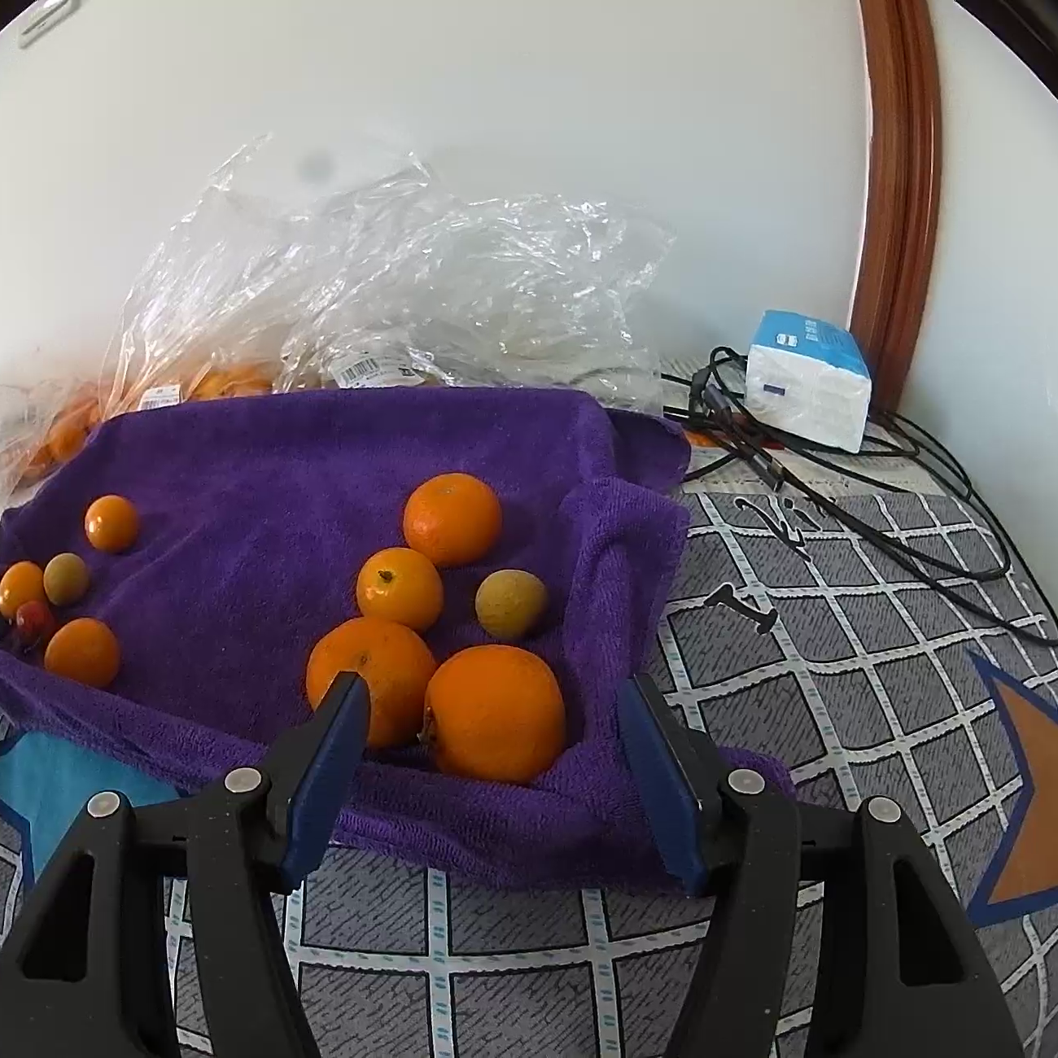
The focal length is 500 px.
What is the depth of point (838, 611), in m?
0.18
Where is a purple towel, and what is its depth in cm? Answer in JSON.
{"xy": [290, 489], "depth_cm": 25.0}
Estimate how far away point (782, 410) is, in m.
0.28
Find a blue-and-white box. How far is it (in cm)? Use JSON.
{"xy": [810, 383], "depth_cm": 26.1}
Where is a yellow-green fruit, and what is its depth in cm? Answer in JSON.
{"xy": [511, 603], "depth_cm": 16.7}
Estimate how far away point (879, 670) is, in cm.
15.1
